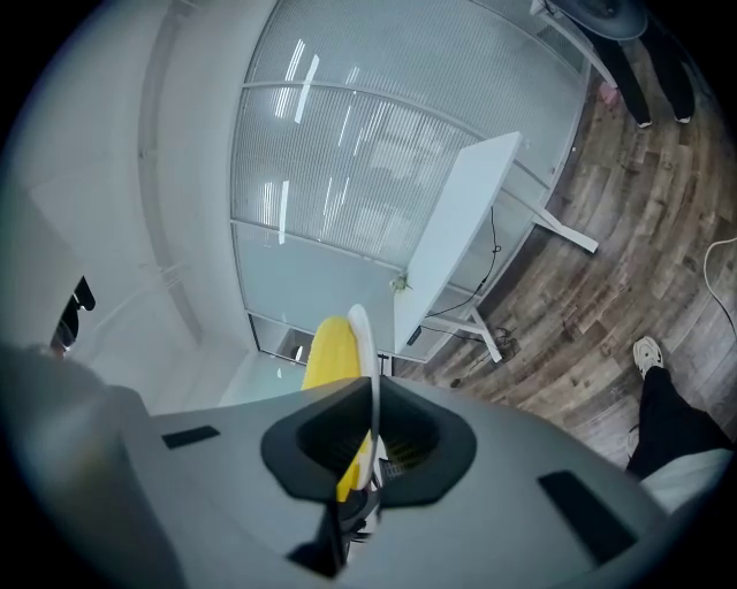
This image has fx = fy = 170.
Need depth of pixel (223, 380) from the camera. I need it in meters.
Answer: 2.08 m
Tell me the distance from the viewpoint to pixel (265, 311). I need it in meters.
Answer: 1.88 m
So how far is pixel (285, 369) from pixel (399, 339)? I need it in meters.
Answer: 2.23 m
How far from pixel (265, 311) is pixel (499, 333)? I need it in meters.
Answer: 2.37 m
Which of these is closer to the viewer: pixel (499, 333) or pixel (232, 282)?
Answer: pixel (499, 333)
